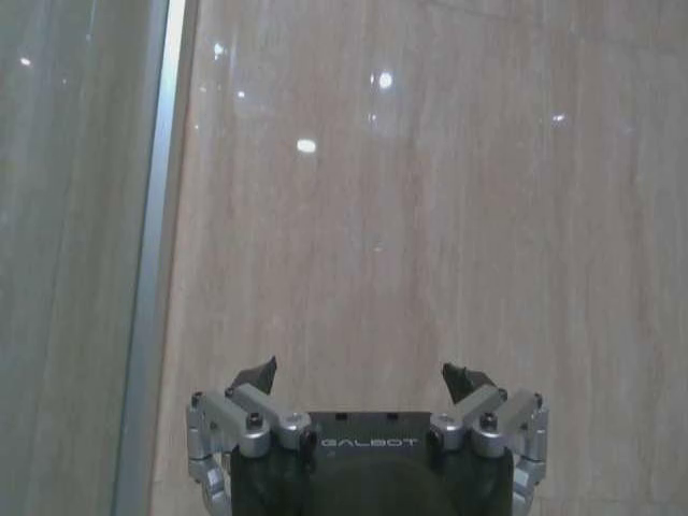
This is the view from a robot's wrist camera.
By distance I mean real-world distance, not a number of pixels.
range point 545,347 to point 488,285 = 11.7 centimetres
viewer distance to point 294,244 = 50.1 centimetres
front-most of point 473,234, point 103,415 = point 103,415
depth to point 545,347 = 54.2 centimetres
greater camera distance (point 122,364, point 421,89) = point 421,89
